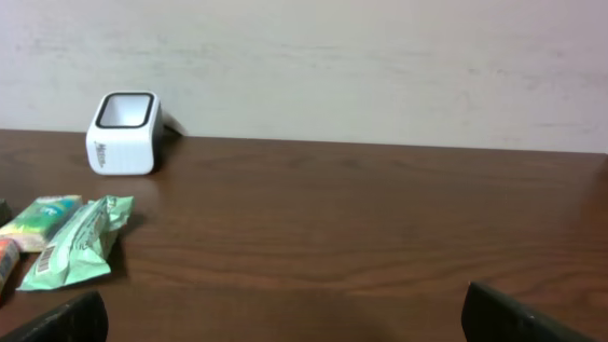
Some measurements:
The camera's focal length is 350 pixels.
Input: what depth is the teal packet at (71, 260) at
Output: 29.8 centimetres
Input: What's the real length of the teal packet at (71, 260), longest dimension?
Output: 10.5 centimetres
